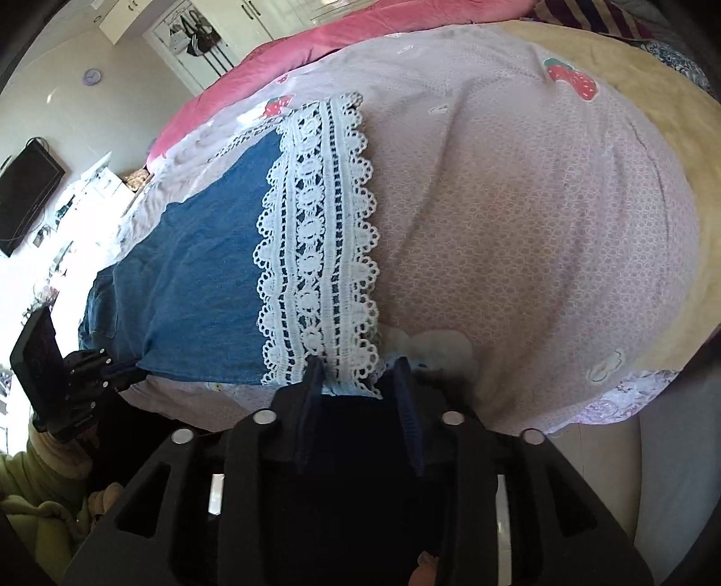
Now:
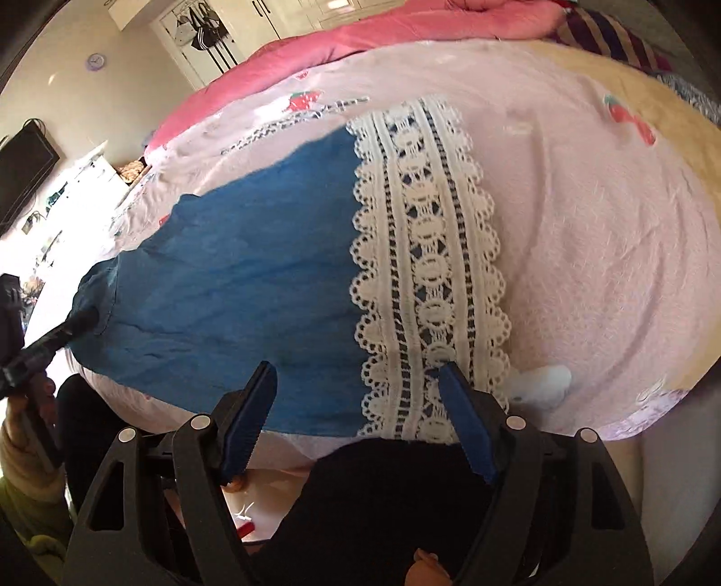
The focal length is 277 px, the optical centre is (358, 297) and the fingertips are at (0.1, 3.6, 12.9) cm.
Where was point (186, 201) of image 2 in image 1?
[172, 209]
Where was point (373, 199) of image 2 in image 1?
[273, 204]
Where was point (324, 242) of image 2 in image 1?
[242, 246]
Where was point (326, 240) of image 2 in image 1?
[244, 244]
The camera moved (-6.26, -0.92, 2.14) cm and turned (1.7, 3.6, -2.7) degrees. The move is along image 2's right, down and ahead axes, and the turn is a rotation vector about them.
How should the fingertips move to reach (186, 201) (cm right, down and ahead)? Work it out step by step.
Match in image 1: (172, 209)
Lens distortion: too large to triangulate
Depth ≈ 23.2 cm
Right of the camera ≈ -17.5 cm
Down from the camera ≈ -9.8 cm
From the fingertips = (right, down, depth) - fingertips = (-17.5, -9.8, 23.2) - (0.1, 3.6, 12.9) = (-17.6, -13.4, 10.3) cm
If I closed now, would that point be between the fingertips? no
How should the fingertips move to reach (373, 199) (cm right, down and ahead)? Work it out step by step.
Match in image 1: (273, 204)
Lens distortion: small
Corrected for the turn = (273, 204) rotated by (-1.7, -3.6, 2.7) degrees = (259, 207)
Disparity in x = 259 - 373 = -114 px
Pixels from centre = 259 - 358 = -99 px
Depth = (focal length * move right - pixels from centre * move ahead) / disparity = (277 * (-6.26) - (-99) * 2.14) / (-114) = (-1734.02 - (-211.86)) / (-114) = -1522.16 / (-114) = 13.4 cm
Right of the camera ≈ 0.8 cm
Down from the camera ≈ -4.9 cm
From the fingertips = (right, down, depth) - fingertips = (0.8, -4.9, 13.4) - (0.1, 3.6, 12.9) = (0.7, -8.5, 0.5) cm
If I closed now, would that point be between the fingertips? no
